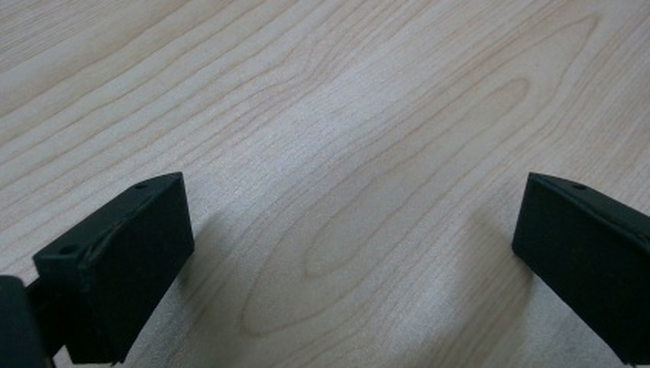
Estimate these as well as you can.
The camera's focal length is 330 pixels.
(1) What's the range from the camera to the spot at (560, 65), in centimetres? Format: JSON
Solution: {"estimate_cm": 12.8}
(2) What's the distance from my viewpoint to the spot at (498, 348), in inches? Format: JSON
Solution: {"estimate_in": 3.6}
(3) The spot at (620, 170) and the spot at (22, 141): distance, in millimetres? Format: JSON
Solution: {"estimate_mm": 206}
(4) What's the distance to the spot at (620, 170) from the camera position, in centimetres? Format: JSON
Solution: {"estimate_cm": 11.2}
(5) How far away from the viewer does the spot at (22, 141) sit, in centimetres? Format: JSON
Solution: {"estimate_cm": 11.5}
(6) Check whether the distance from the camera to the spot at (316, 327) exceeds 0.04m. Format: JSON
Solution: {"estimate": true}
